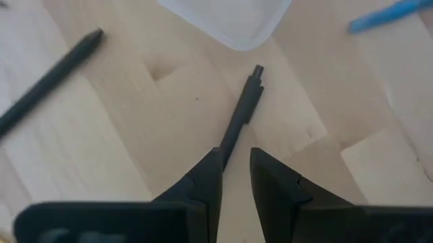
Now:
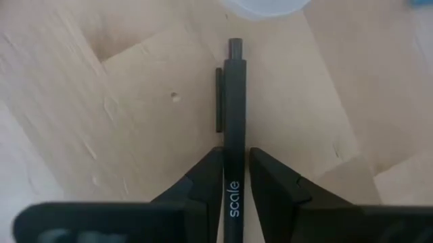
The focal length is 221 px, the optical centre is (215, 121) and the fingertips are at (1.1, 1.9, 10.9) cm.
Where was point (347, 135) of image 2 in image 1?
[316, 122]
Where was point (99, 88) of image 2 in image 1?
[154, 97]
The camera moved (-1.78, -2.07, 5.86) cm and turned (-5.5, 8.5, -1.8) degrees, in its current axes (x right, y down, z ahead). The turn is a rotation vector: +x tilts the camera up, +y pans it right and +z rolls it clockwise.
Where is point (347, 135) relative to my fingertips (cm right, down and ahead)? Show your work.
Same point in image 1: (316, 122)
Lens distortion: small
With the camera's turn undone = (316, 122) rotated by (5.5, -8.5, 1.8) degrees = (279, 104)
Shift in x = 279 - 347 = -68 px
Pixels from centre = 279 - 215 = 64 px
Depth = (focal length * move right - pixels from centre * move ahead) / shift = (221 * (-1.78) - 64 * 5.86) / (-68) = (-393.38 - 375.04) / (-68) = -768.42 / (-68) = 11.3 cm
Right of the camera = (x - centre x) * depth / focal length = (347 - 215) * 11.3 / 221 = 6.7 cm
Down from the camera = (y - centre y) * depth / focal length = (135 - 121) * 11.3 / 221 = 0.7 cm
From the fingertips = (right, down, depth) - fingertips = (6.7, 0.7, 11.3) - (1.1, 1.9, 10.9) = (5.6, -1.2, 0.4) cm
Would the fingertips close on that exact spot? no
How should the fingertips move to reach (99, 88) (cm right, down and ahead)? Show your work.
Same point in image 1: (154, 97)
Lens distortion: small
With the camera's turn undone = (154, 97) rotated by (5.5, -8.5, 1.8) degrees = (117, 71)
Shift in x = 117 - 99 = 18 px
Pixels from centre = 117 - 215 = -98 px
Depth = (focal length * move right - pixels from centre * move ahead) / shift = (221 * (-1.78) - (-98) * 5.86) / 18 = (-393.38 - (-574.28)) / 18 = 180.9 / 18 = 10.1 cm
Right of the camera = (x - centre x) * depth / focal length = (99 - 215) * 10.1 / 221 = -5.3 cm
Down from the camera = (y - centre y) * depth / focal length = (88 - 121) * 10.1 / 221 = -1.5 cm
From the fingertips = (right, down, depth) - fingertips = (-5.3, -1.5, 10.1) - (1.1, 1.9, 10.9) = (-6.4, -3.4, -0.8) cm
Would the fingertips close on that exact spot? no
